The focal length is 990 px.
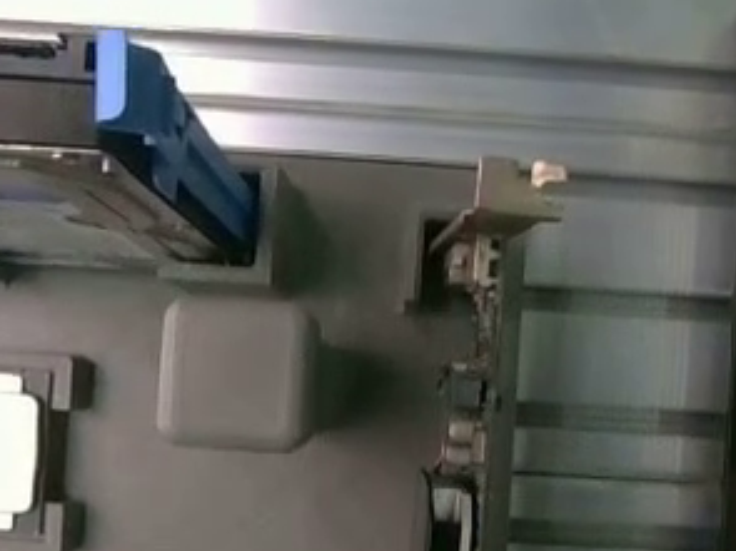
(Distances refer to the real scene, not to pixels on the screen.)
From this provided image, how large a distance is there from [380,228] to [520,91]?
6.8 cm

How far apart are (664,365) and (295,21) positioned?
173 millimetres

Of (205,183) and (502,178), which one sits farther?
(205,183)

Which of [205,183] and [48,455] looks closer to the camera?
[205,183]

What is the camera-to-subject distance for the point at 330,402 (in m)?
0.328

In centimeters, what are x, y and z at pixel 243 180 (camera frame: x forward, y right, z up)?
(29.2, -3.5, 2.6)

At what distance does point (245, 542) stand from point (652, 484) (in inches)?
5.48

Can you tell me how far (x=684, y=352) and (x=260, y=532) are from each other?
0.513 ft

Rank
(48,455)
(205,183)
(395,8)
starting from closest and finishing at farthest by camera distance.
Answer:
(205,183) → (48,455) → (395,8)

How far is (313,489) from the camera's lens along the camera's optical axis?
32.5cm

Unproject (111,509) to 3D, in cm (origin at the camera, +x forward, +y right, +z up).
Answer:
(32.7, -8.5, -7.8)

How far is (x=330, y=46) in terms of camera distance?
35.0 centimetres

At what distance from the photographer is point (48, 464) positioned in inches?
12.62

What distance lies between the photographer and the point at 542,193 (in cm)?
21.4

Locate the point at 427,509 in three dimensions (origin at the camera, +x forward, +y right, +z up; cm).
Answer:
(25.0, 1.6, -6.1)

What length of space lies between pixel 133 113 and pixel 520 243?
0.179 m

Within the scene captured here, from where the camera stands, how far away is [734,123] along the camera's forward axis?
338 millimetres

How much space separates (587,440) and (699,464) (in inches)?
1.56

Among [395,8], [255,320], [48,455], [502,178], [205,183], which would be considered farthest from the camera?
[395,8]

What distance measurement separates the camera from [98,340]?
13.11 inches

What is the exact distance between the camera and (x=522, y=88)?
345 millimetres

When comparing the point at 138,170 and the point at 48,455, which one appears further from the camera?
the point at 48,455

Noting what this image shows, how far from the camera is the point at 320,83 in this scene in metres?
0.349
